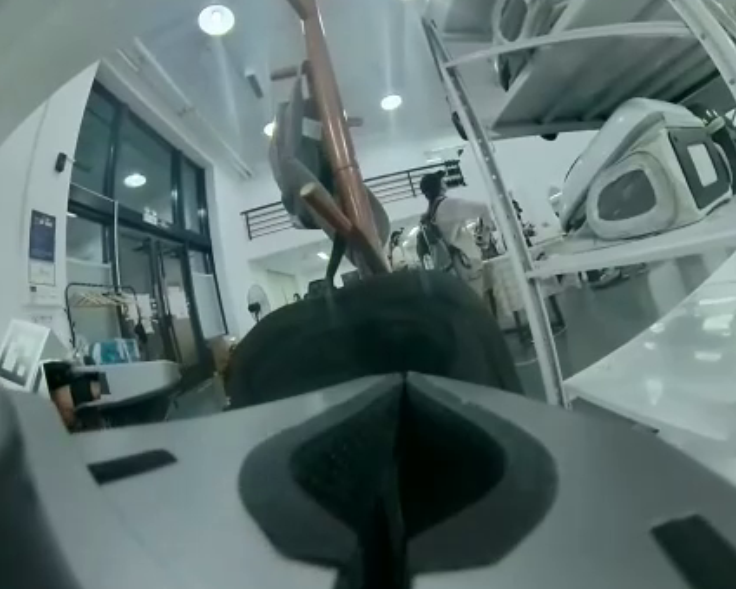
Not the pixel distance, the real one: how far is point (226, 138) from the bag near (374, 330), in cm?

Straight line: 625 centimeters.

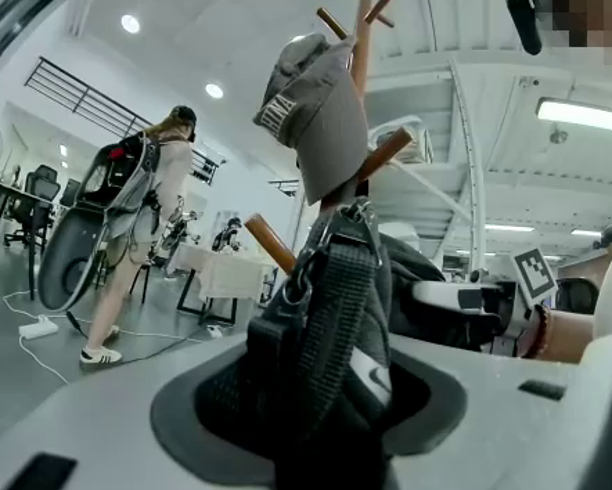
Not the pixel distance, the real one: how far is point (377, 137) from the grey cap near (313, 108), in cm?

Straight line: 59 centimeters.

